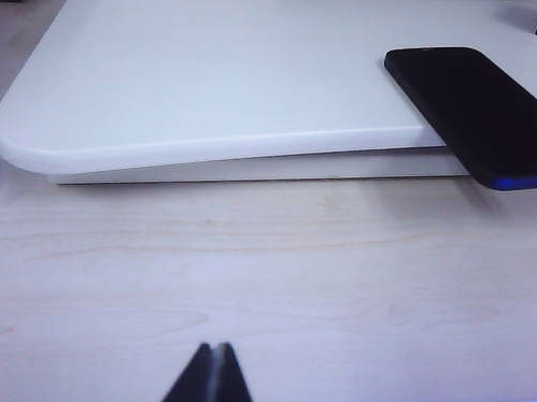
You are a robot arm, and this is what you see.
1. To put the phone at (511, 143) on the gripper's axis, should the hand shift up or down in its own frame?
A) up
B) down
B
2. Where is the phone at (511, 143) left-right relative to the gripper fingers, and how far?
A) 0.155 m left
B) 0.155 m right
B
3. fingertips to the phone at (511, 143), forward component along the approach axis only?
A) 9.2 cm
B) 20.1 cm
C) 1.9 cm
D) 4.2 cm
B
